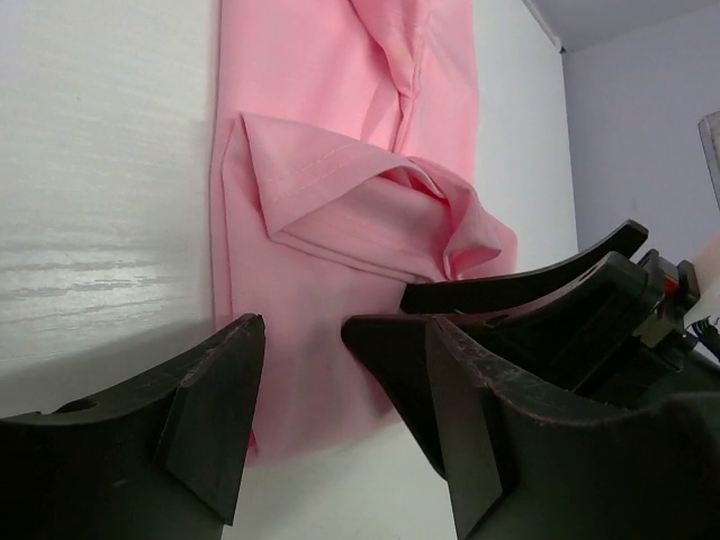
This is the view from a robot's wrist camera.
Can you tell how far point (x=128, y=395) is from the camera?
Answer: 8.2 cm
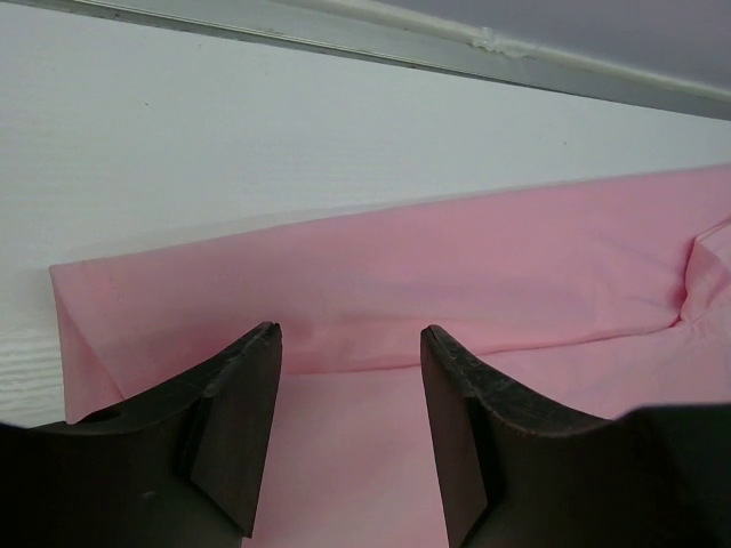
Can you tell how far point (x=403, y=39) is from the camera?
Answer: 26.1 cm
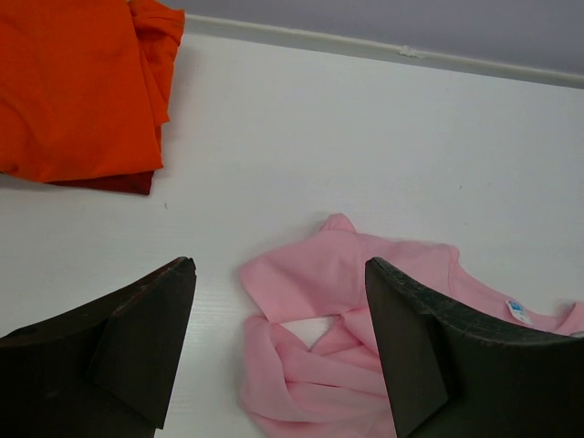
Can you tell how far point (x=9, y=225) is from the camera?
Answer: 35.2 cm
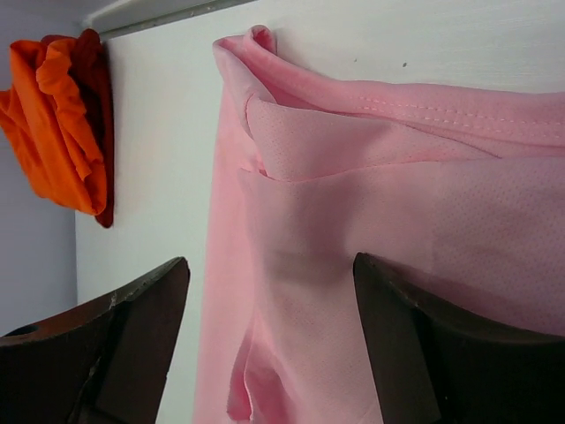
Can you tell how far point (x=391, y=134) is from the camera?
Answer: 12.9 cm
